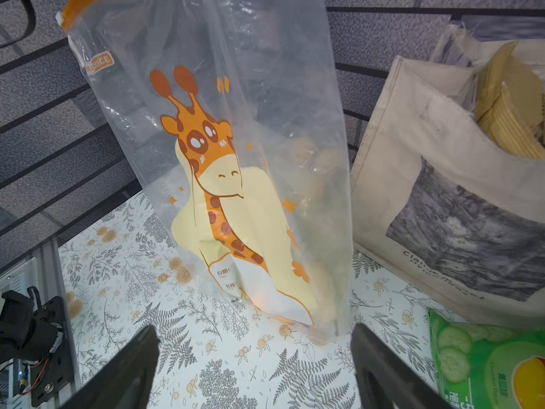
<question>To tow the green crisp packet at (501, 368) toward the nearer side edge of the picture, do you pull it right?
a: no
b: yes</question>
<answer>b: yes</answer>
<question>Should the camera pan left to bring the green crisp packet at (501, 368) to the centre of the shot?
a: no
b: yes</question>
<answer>a: no</answer>
